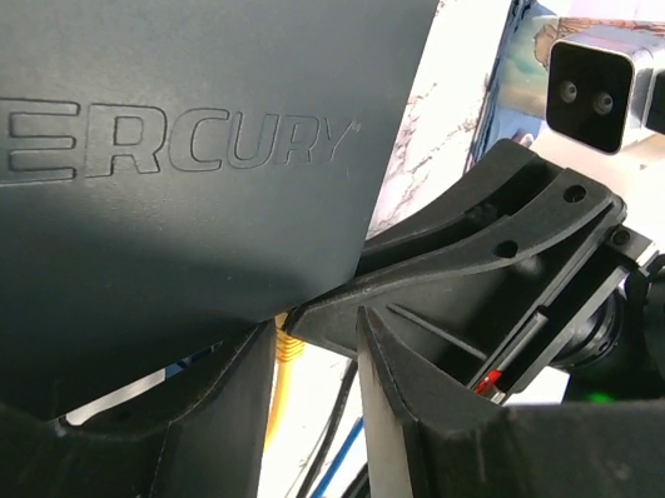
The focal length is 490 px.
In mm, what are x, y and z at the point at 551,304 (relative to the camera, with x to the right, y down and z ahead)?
(87, 22, 195)

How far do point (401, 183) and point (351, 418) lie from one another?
186mm

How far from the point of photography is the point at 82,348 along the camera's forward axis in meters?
0.08

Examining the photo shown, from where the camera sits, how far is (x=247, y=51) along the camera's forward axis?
0.09 m

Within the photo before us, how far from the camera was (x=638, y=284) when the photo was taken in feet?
0.77

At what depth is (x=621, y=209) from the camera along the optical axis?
17.9cm

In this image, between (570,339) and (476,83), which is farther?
(476,83)

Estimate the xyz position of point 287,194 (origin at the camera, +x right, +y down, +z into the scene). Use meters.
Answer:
(-0.011, -0.013, 0.115)

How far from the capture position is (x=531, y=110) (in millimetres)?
396

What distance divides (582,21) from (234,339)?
0.38 meters

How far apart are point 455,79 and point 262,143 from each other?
0.792 ft

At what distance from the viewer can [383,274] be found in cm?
17.0

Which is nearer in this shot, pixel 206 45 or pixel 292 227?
pixel 206 45

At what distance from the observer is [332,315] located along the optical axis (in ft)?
0.54

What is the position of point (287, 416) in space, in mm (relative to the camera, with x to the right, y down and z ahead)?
(-24, 88, 259)

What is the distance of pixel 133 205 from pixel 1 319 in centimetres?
2.5

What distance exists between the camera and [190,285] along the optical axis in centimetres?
10.0

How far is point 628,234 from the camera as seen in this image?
0.18 m

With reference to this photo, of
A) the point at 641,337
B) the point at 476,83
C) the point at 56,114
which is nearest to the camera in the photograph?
the point at 56,114

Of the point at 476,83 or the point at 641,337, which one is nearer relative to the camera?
the point at 641,337

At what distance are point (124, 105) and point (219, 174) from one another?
0.03m

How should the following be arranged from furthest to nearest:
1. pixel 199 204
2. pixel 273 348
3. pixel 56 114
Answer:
pixel 273 348
pixel 199 204
pixel 56 114

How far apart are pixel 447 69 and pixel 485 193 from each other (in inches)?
4.67
